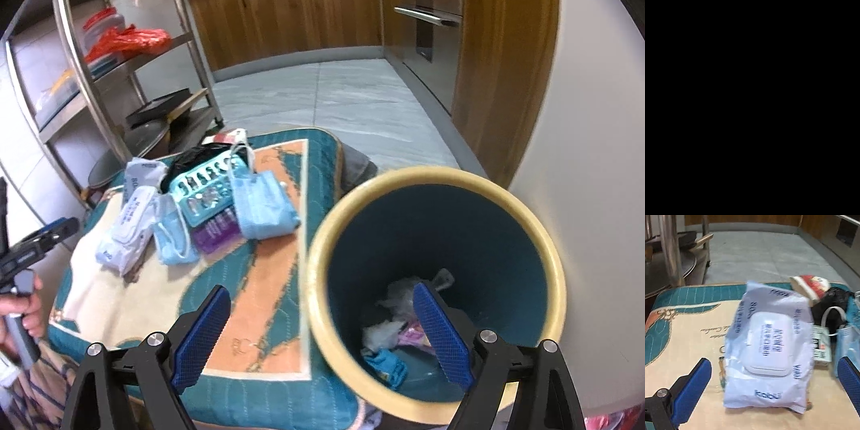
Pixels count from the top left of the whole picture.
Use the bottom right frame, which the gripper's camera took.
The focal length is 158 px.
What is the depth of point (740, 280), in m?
0.770
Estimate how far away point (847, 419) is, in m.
0.168
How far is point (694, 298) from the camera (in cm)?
29.1
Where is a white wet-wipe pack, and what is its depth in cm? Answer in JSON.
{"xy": [768, 346], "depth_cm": 20.6}
